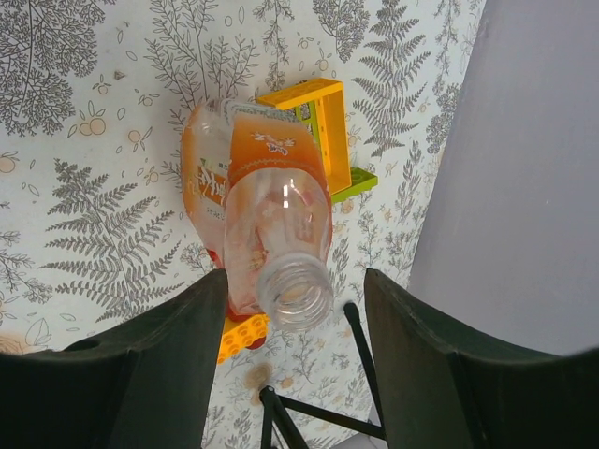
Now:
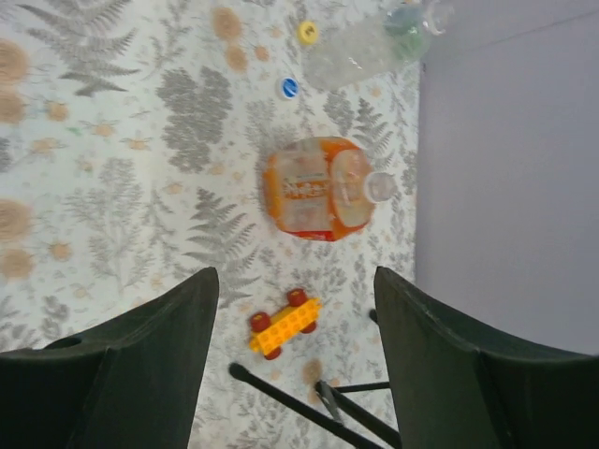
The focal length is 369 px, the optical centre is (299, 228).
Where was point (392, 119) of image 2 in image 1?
[435, 29]
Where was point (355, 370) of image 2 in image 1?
[315, 366]
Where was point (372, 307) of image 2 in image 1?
[351, 299]
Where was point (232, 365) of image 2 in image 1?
hidden
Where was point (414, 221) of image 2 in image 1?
[431, 189]
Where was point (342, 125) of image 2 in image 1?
[343, 40]
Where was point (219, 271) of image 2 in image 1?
[113, 283]
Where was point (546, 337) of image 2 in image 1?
hidden
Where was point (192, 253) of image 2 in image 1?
[58, 265]
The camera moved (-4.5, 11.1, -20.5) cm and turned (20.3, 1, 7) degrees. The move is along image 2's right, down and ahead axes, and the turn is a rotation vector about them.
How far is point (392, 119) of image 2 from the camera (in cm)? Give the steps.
In image 1: (435, 29)
Lens distortion: small
Corrected for the turn = (435, 29) rotated by (-20.3, -1, -7) degrees = (398, 164)
Disparity in y = 164 − 119 = 45 px
Pixels from centre = 164 − 228 = -64 px
Depth = (focal length × move down − pixels from centre × move ahead) ÷ disparity = (369 × 11.1 − (-64) × (-20.5)) ÷ 45 = (4095.9 − 1312) ÷ 45 = 2783.9 ÷ 45 = 61.9 cm
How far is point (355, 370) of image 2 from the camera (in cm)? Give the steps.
In image 1: (315, 366)
Lens distortion: small
Corrected for the turn = (315, 366) rotated by (-20.3, -1, -7) degrees = (341, 542)
Disparity in y = 542 − 370 = 172 px
Pixels from centre = 542 − 228 = 314 px
Depth = (focal length × move down − pixels from centre × move ahead) ÷ disparity = (369 × 11.1 − 314 × (-20.5)) ÷ 172 = (4095.9 − (-6437)) ÷ 172 = 10532.9 ÷ 172 = 61.2 cm
